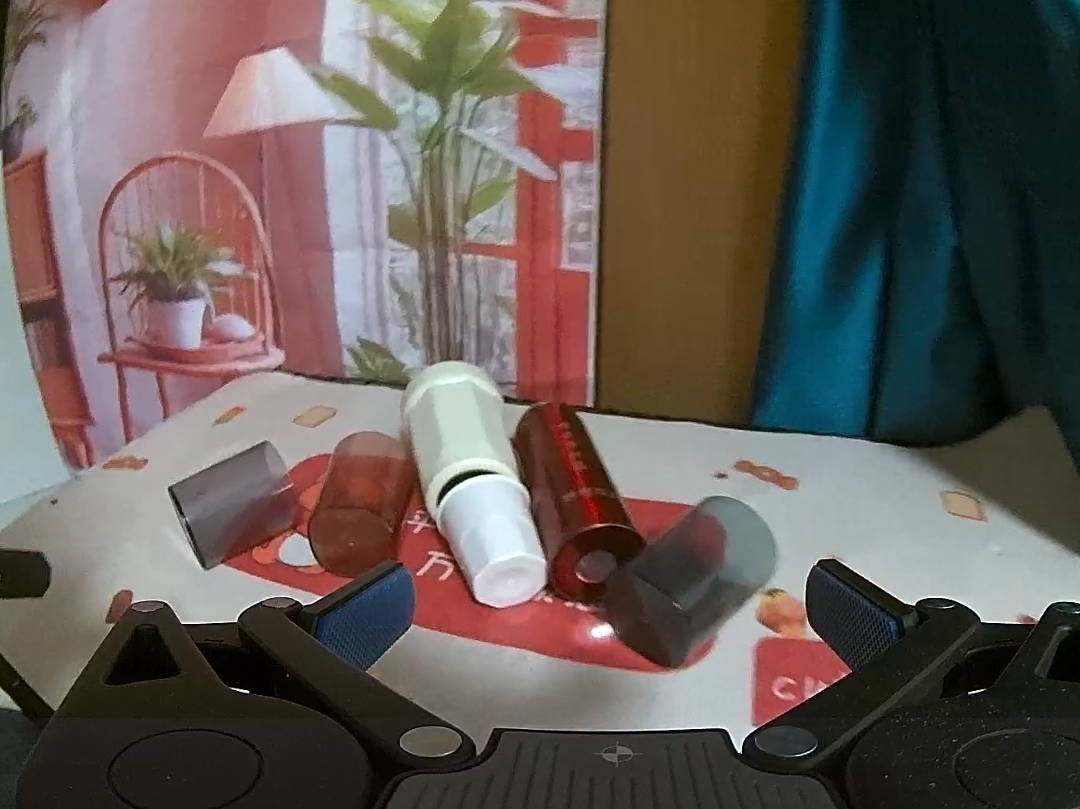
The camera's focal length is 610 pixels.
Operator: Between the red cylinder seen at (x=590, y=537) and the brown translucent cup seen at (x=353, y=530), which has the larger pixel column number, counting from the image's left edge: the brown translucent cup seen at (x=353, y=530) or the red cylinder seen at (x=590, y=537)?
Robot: the red cylinder
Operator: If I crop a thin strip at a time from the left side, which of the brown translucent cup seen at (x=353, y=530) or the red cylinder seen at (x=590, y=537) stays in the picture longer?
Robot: the red cylinder
